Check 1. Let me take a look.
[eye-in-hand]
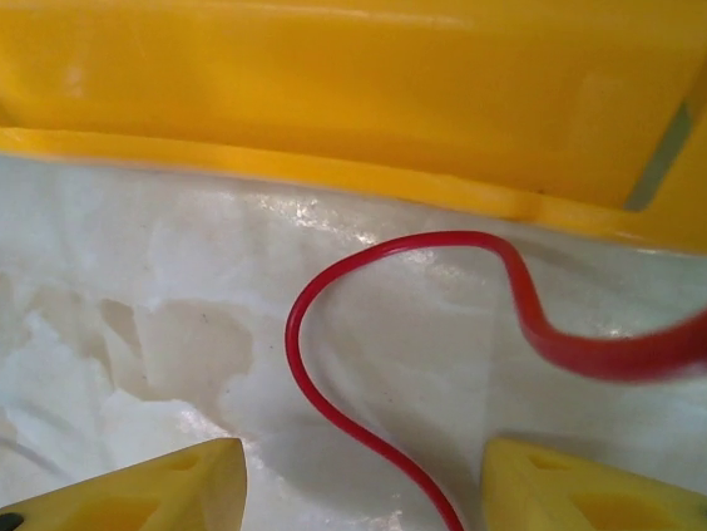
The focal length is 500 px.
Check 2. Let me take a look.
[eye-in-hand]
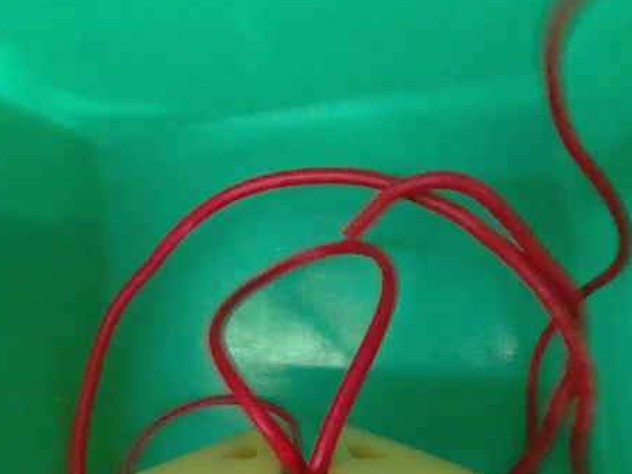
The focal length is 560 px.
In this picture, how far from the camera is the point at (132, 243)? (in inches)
5.6 in.
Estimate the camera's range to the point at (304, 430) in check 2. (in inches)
5.2 in.
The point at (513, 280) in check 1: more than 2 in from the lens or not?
Yes.
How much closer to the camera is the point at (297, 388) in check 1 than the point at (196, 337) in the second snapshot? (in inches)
1.4 in.
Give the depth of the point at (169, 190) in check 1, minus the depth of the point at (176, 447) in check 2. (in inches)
-1.2 in.
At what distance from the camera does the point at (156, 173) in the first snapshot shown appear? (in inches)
4.3 in.
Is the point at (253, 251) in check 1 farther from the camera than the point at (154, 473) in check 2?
Yes.
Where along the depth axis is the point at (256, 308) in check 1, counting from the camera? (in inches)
4.1 in.
